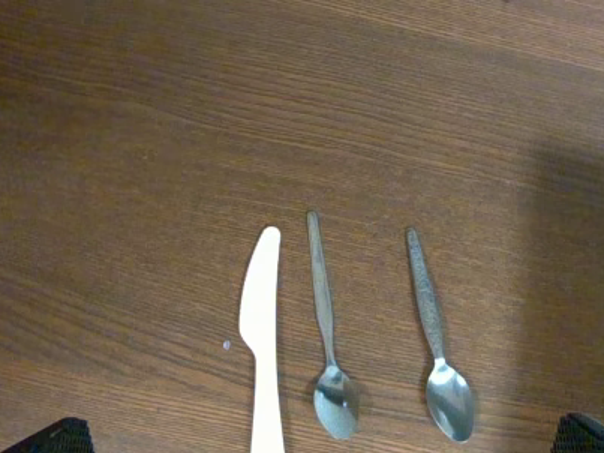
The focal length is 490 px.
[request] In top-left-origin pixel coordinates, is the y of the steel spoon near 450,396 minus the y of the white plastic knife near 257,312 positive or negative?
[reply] positive
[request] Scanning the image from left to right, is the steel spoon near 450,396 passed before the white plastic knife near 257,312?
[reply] no
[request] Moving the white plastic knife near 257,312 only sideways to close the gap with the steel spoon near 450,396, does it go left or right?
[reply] right
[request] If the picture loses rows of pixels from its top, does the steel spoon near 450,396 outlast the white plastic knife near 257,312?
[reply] yes
